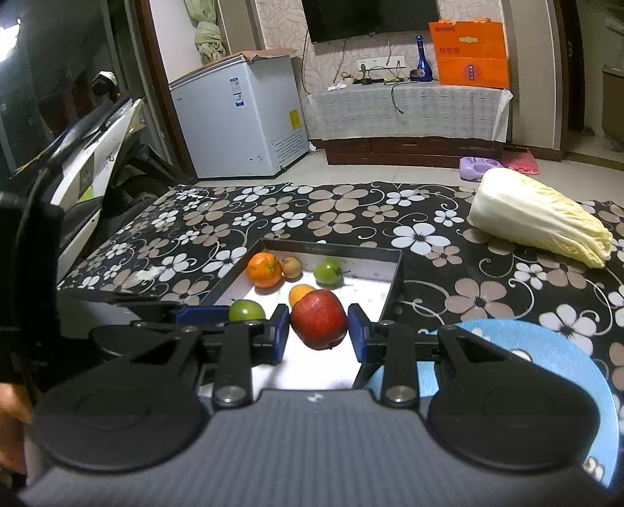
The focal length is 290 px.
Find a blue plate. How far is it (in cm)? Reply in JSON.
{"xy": [546, 347], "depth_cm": 16.2}
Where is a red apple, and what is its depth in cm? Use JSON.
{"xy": [317, 317], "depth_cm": 13.0}
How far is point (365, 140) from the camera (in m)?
1.733
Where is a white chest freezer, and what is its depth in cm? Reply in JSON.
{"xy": [239, 111], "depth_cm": 172.0}
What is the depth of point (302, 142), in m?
2.196
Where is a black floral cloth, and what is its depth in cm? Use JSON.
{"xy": [462, 273], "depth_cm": 29.0}
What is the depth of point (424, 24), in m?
1.400
